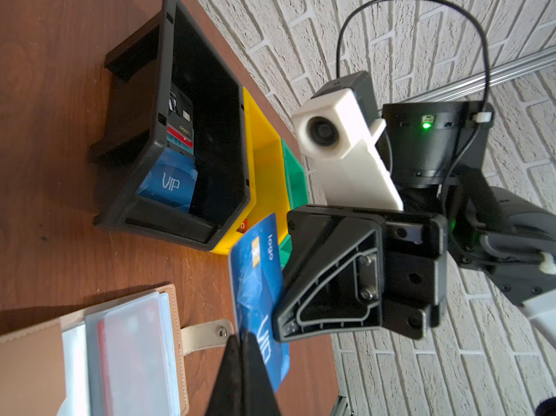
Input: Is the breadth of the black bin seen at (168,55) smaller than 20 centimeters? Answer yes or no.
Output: yes
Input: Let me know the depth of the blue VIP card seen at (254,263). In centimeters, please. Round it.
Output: Around 11 centimeters.
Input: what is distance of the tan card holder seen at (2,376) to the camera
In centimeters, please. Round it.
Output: Estimated at 13 centimeters.
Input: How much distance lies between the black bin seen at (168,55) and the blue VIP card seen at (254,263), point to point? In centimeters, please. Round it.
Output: Estimated: 15 centimeters.
